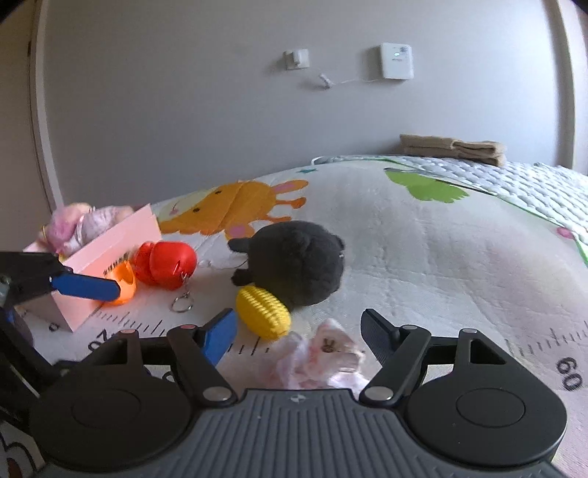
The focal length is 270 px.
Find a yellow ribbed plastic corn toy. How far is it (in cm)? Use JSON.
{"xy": [262, 313], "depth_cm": 18.9}
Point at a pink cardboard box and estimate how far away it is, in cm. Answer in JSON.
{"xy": [110, 250], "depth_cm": 26.8}
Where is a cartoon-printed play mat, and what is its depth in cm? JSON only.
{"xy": [441, 257], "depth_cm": 25.2}
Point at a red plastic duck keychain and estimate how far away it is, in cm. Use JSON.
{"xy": [165, 265], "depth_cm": 25.1}
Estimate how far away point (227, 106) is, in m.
1.001
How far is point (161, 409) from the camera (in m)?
0.047
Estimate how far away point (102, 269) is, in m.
0.255
